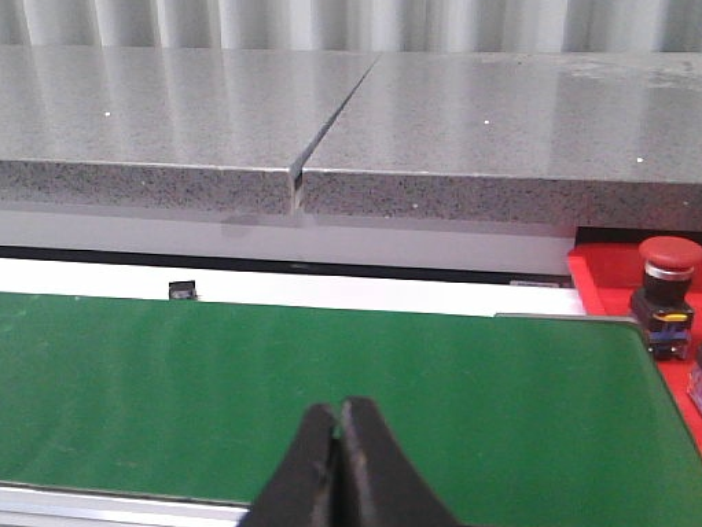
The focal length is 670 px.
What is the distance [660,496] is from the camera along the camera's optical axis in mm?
256

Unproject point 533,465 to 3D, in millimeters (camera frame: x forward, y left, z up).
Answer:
(270, -72, -80)

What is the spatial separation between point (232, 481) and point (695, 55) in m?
0.968

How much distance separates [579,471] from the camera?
0.268m

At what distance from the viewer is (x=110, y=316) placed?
376mm

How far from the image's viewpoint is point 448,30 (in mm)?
1062

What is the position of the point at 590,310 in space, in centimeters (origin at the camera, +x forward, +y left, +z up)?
(45.1, -15.7, -3.1)

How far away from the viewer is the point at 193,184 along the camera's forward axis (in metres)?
0.539

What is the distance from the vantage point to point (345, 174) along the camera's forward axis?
0.520 meters

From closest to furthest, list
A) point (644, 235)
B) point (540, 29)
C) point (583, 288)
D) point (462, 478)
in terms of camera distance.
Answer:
point (462, 478) → point (583, 288) → point (644, 235) → point (540, 29)

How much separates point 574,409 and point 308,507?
0.248 meters

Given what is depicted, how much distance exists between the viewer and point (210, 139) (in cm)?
60.5

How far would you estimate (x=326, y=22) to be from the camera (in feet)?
3.592

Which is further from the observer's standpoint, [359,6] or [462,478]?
[359,6]

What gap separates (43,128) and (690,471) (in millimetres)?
604

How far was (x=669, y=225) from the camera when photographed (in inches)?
19.86

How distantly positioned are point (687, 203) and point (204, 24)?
88.6cm

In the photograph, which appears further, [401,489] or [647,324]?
[647,324]

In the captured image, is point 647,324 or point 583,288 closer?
point 647,324

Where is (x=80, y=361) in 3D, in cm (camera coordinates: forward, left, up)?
(33.7, 13.5, -4.9)

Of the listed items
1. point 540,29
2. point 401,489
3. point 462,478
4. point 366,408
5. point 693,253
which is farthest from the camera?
point 540,29

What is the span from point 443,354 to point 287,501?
0.265m

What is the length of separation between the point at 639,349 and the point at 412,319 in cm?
11.4
